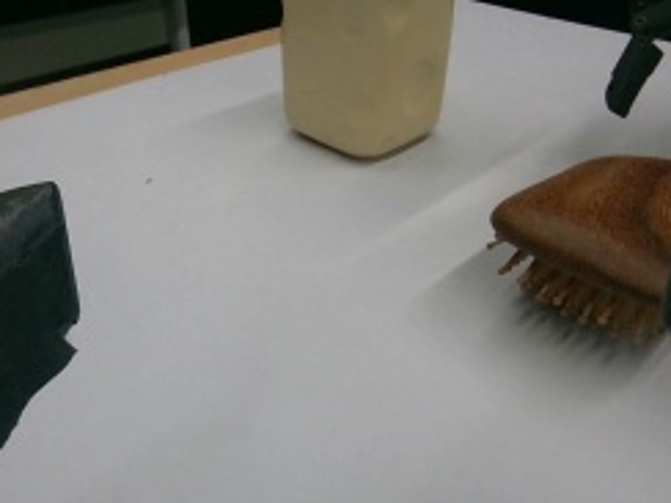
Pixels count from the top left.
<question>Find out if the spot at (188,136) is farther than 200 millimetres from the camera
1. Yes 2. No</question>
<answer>1. Yes</answer>
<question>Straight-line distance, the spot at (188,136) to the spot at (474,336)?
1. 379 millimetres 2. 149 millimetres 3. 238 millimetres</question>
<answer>3. 238 millimetres</answer>
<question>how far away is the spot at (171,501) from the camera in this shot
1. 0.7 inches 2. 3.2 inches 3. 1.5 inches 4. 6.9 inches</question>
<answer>4. 6.9 inches</answer>
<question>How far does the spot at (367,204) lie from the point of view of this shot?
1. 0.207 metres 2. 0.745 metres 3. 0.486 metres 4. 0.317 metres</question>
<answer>4. 0.317 metres</answer>
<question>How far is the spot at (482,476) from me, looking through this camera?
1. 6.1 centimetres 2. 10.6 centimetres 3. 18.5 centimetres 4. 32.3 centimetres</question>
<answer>3. 18.5 centimetres</answer>
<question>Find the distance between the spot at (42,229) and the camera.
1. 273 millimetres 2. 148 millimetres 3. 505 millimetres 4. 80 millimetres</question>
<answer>4. 80 millimetres</answer>
